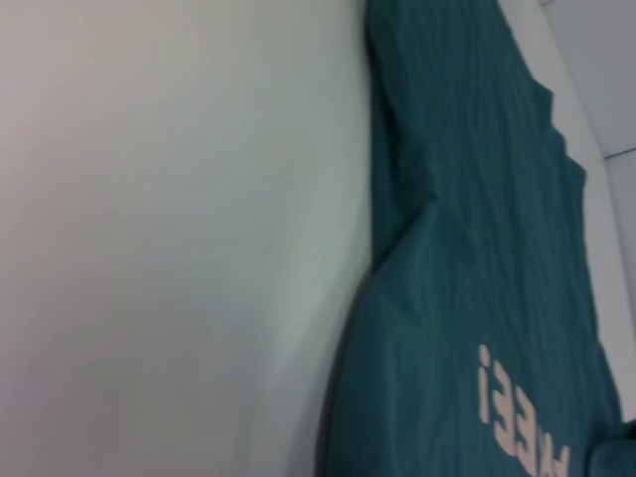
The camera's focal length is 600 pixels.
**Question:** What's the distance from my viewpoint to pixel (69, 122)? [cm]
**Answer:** Close to 15.5 cm.

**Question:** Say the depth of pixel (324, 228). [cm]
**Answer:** Roughly 24.9 cm from the viewpoint.

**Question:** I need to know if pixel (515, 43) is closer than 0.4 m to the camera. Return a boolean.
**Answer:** false

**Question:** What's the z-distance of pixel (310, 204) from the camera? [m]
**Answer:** The depth is 0.244 m.

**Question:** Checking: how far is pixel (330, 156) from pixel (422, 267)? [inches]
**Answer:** Somewhere around 2.8 in.

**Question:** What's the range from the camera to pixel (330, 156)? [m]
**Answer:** It's roughly 0.269 m from the lens.

